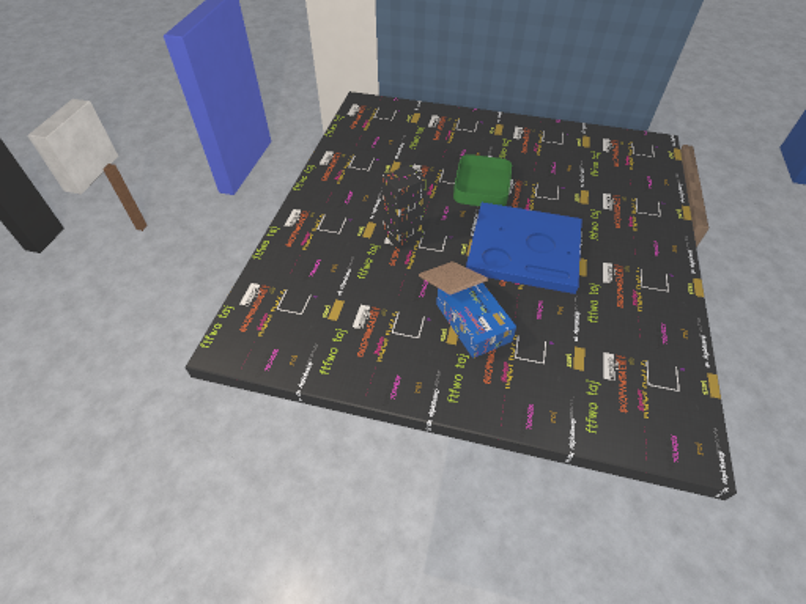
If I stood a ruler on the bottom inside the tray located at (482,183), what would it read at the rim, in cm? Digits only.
2.2
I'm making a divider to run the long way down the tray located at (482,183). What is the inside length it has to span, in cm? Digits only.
10.6
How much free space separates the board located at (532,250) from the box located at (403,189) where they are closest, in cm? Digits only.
7.9
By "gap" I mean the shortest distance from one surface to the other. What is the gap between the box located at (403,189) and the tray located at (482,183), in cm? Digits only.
10.0
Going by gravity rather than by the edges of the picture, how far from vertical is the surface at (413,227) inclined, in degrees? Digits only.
0
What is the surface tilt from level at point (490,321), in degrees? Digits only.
0
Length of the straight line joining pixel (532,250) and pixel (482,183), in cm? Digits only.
19.2
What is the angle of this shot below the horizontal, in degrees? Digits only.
52
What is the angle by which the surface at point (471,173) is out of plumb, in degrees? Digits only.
88
